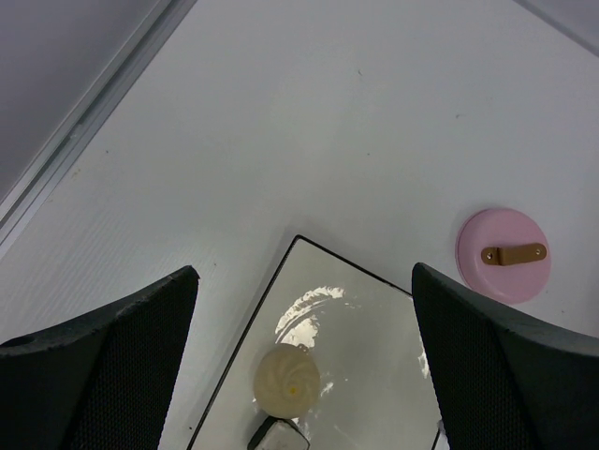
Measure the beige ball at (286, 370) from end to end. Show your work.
Physical size ~ 6.2 cm
Edge pixels: (286, 344), (286, 418)
Size in the image = 418 - 344 = 74 px
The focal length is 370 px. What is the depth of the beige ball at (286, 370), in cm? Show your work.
Depth = focal length * physical size / size in the image = 370 * 6.2 / 74 = 31.0 cm
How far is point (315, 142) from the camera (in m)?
0.398
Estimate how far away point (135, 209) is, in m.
0.349
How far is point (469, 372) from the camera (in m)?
0.096
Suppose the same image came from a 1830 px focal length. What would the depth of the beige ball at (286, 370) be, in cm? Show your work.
Depth = focal length * physical size / size in the image = 1830 * 6.2 / 74 = 153.3 cm
